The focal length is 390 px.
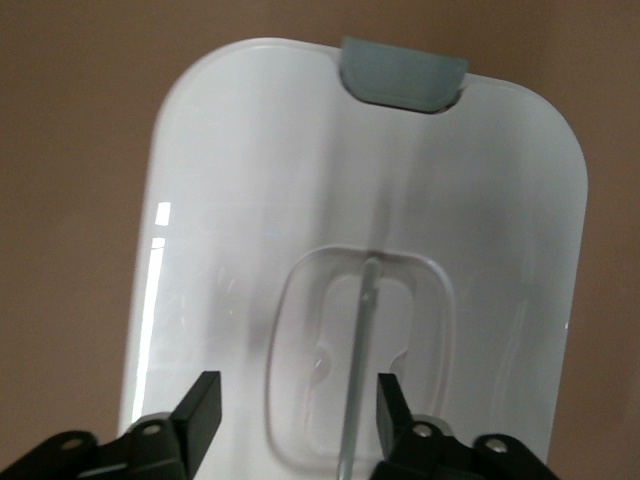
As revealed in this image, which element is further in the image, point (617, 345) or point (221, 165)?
point (617, 345)

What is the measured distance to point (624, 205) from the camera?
32.9 centimetres

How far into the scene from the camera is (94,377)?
32.0 centimetres

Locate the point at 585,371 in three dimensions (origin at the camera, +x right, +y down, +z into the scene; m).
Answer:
(0.228, 0.111, 0.334)

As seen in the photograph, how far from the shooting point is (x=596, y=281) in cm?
32.9

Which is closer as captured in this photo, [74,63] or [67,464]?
[67,464]

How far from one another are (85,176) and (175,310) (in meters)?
0.155

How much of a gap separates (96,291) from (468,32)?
0.366m

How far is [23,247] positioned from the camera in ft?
1.001

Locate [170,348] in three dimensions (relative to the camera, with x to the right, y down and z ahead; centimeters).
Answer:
(-8.8, 6.0, 22.2)

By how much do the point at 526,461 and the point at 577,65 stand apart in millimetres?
336

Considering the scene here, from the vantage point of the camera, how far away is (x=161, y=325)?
220 millimetres

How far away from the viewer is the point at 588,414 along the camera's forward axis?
1.108 ft

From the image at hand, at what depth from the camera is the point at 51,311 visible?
0.313 metres

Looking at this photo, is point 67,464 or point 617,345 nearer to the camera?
point 67,464

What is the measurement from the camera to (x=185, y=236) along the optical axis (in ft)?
0.751

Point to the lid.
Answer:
(251,179)

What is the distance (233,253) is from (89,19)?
22.3 cm
